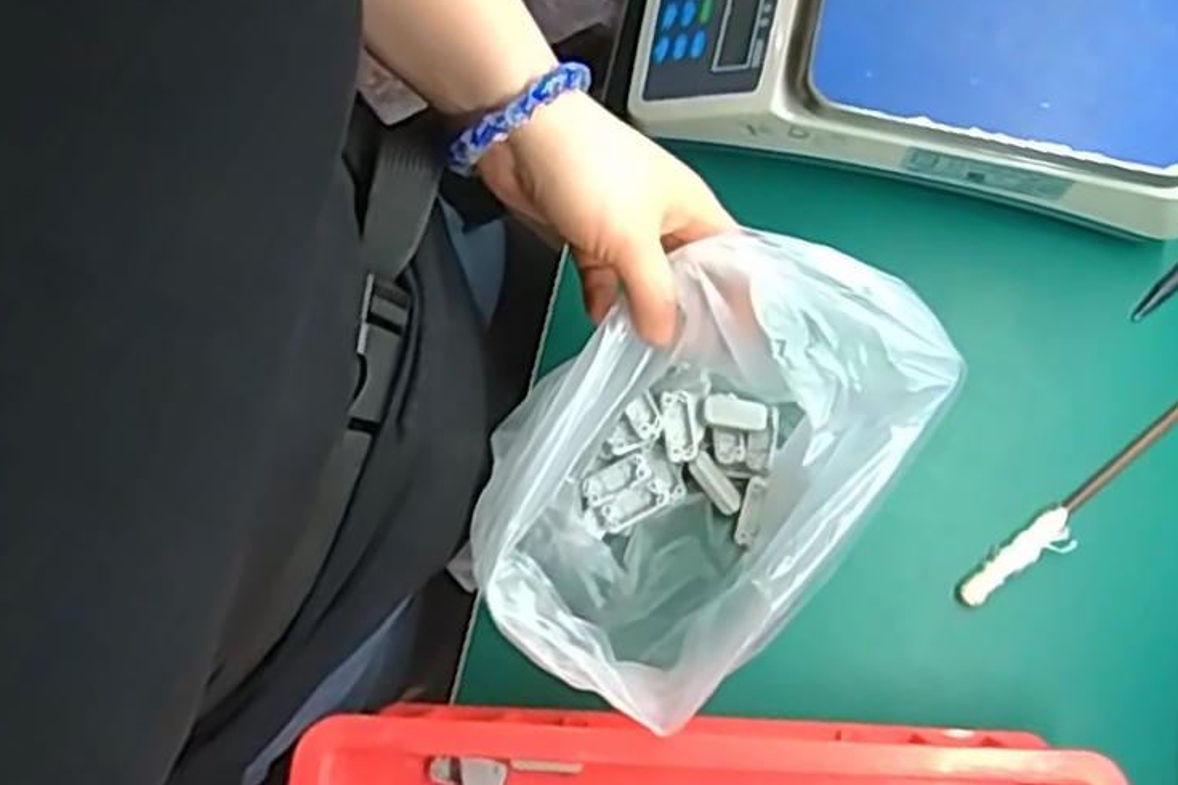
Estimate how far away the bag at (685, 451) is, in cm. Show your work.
Edges: (864, 262), (530, 663)
Actual size ≈ 23.4 cm
Size in the image = √((864 - 530)² + (663 - 262)²) = 522 px
Focal length ≈ 1070 px
Depth = focal length · actual size / size in the image = 1070 · 23.4 / 522 = 48.0 cm
